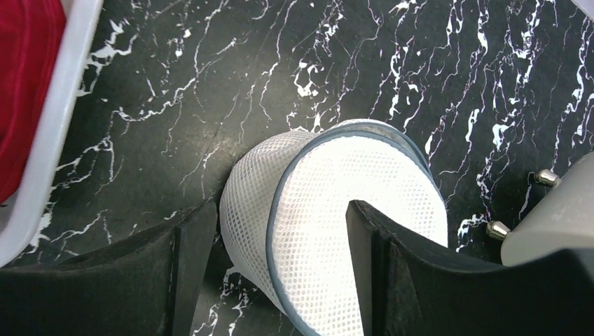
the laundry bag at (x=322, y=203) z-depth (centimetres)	21.8
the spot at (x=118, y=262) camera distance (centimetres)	7.0
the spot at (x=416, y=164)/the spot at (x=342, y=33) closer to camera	spot at (x=416, y=164)
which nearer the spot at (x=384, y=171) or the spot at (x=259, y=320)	spot at (x=384, y=171)
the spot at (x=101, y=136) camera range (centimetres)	27.4
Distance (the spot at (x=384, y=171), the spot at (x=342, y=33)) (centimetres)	20.4
